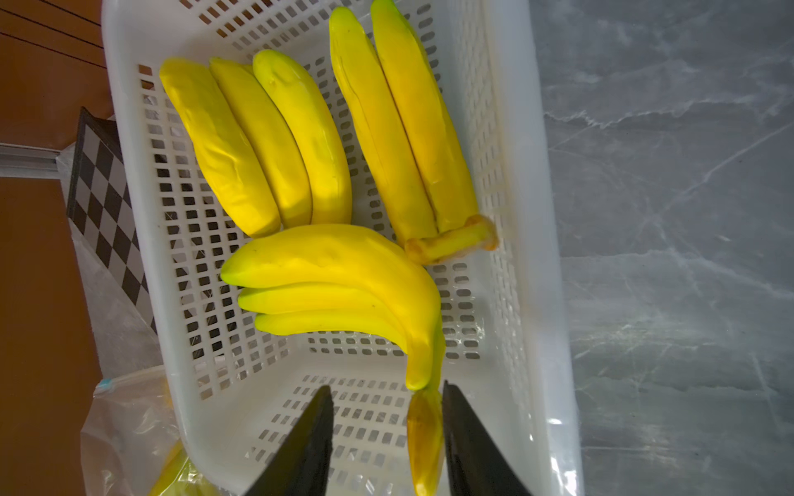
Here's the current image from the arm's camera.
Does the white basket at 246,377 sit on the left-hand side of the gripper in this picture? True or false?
true

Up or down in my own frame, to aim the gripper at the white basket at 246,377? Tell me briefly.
Move the gripper down.

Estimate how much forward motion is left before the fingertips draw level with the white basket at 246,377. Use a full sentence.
The along-axis distance from the fingertips to the white basket at 246,377 works out to 0.109m.

